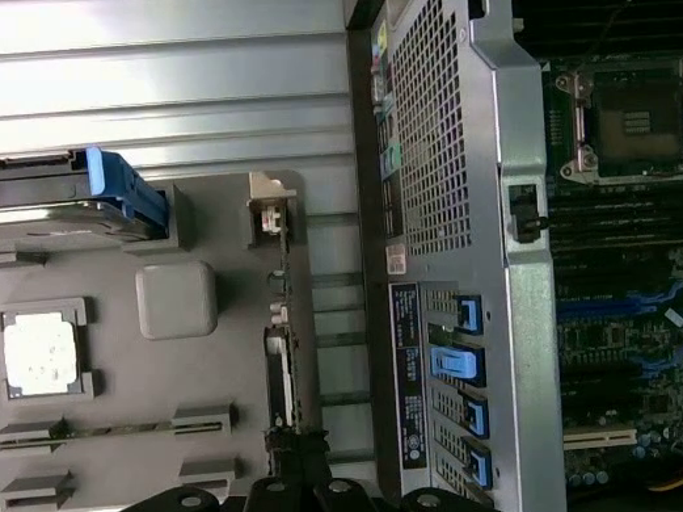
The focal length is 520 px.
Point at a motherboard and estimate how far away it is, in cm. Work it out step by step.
Location: (618, 171)
Endpoints: (615, 57), (631, 484)
Size in the image = sqrt((631 - 615)^2 + (484 - 57)^2) = 427 px
Actual size ≈ 27.3 cm
Depth = focal length * actual size / size in the image = 520 * 27.3 / 427 = 33.2 cm
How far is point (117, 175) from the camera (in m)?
0.18
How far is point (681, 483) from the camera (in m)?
0.30
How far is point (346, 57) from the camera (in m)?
0.34
